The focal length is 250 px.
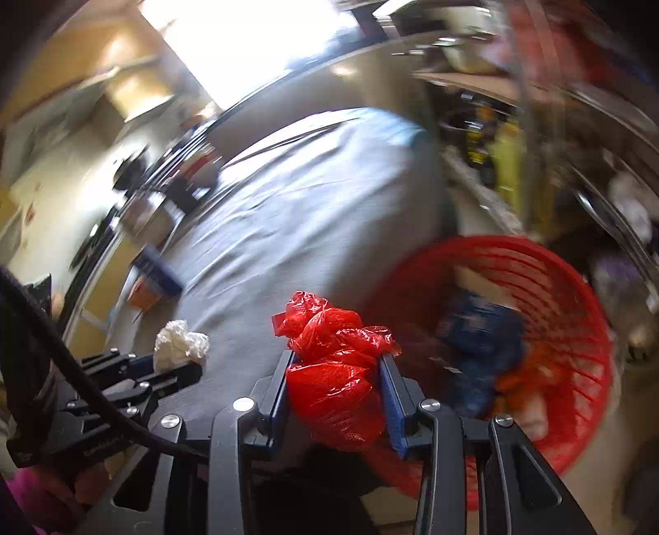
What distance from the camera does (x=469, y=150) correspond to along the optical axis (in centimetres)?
65.9

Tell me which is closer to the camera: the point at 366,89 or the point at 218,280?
the point at 218,280

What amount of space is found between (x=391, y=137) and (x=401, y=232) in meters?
0.167

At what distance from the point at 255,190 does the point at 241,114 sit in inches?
53.48

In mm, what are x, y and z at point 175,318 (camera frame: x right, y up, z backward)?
(-221, -39, -302)

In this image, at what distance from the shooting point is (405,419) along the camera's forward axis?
0.232 feet

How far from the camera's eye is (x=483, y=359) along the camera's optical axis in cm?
21.7

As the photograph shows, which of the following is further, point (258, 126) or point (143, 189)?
point (258, 126)

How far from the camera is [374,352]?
4.47 inches

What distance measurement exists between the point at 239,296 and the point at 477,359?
0.254 m

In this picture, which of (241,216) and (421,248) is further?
(241,216)

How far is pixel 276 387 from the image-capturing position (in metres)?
0.088

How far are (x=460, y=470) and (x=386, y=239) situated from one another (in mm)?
183

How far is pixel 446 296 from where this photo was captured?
0.803 ft

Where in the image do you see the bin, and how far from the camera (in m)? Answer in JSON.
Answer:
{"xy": [547, 304], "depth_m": 0.189}

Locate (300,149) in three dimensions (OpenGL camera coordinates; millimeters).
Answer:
(-66, 279, -442)

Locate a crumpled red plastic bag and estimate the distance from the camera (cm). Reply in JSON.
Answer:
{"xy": [333, 362], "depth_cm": 10.6}

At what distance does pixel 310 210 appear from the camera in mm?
281

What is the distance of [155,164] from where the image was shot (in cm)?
122.2
